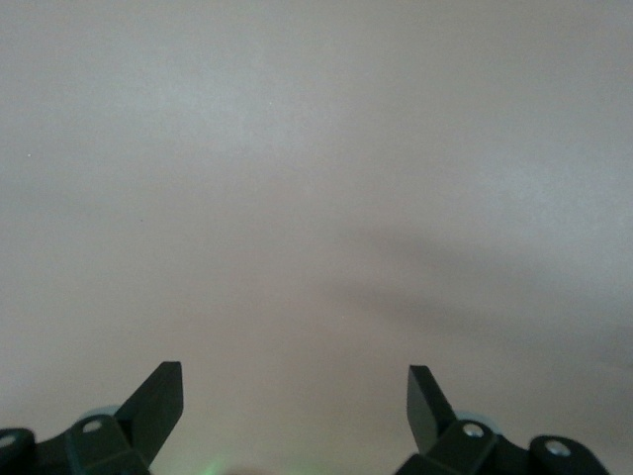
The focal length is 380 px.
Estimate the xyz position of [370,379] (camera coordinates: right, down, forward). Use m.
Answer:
(0.085, 0.232, 0.644)

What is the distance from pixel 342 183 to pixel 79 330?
0.508 metres

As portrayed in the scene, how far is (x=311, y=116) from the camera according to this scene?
57.8 cm

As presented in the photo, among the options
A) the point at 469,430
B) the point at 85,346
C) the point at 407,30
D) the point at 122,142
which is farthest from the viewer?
the point at 85,346

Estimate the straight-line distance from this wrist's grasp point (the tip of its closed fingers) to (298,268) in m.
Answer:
0.454

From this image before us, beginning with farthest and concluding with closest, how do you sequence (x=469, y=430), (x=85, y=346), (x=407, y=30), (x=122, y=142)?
1. (x=85, y=346)
2. (x=122, y=142)
3. (x=407, y=30)
4. (x=469, y=430)

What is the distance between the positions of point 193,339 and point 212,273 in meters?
0.121

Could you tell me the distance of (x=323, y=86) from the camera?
0.570 meters

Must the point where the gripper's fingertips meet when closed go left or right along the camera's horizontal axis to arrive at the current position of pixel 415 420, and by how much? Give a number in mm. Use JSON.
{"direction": "right", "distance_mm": 45}

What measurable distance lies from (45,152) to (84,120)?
0.273 feet

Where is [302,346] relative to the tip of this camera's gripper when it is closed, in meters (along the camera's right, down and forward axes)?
(-0.019, 0.113, 0.474)

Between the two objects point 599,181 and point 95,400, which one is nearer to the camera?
point 599,181

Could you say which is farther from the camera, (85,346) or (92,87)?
(85,346)

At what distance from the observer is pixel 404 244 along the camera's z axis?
1.984ft

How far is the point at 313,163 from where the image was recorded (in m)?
0.589

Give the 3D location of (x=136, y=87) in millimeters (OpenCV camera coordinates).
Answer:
(-278, -235, 579)

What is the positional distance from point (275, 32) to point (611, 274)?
2.095ft

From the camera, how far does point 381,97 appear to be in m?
0.570

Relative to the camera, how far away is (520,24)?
1.792ft

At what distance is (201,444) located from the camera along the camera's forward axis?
67.5 centimetres

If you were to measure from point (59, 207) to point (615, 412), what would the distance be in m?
0.976

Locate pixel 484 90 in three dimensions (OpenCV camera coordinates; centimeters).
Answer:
(24.3, -22.3, 56.3)

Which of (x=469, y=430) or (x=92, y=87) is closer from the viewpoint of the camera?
(x=469, y=430)

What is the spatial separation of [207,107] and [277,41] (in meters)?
0.143

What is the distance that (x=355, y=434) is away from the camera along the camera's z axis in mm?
661

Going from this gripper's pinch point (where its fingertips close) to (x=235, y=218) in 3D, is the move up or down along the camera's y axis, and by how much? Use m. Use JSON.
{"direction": "up", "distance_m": 0.100}

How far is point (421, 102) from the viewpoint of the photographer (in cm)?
56.9
